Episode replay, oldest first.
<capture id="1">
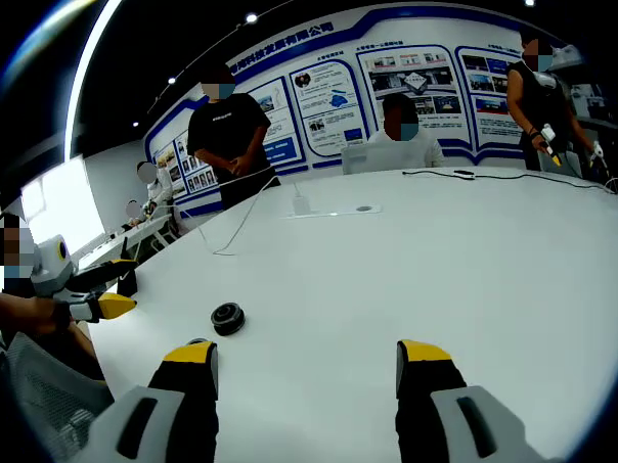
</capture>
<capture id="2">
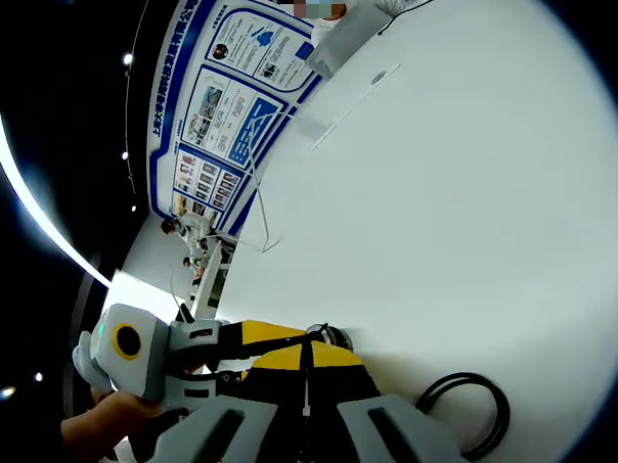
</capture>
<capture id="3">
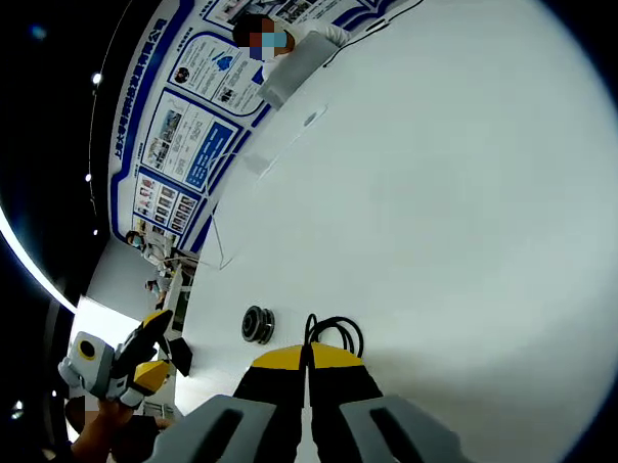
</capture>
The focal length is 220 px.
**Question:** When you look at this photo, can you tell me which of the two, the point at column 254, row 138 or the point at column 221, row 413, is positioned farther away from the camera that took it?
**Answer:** Probably the point at column 254, row 138.

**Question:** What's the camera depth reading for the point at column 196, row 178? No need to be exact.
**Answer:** 2.5 meters or so.

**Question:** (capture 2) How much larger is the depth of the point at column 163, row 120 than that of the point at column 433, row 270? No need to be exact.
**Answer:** Depth difference is 2.0 meters.

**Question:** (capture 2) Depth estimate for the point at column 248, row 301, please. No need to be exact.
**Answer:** Somewhere near 0.4 meters.

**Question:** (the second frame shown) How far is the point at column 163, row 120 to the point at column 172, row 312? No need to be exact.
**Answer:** They're about 3.2 meters apart.

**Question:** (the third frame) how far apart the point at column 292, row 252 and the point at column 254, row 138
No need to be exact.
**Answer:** Roughly 2.3 meters in a straight line.

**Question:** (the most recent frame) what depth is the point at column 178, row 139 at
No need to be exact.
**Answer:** It's 2.0 meters away.

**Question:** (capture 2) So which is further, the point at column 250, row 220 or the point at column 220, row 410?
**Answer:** The point at column 250, row 220.

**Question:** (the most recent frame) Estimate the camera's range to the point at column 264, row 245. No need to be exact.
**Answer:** I'd estimate 0.3 meters.

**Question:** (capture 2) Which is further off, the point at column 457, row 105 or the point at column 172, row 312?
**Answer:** I think the point at column 172, row 312.

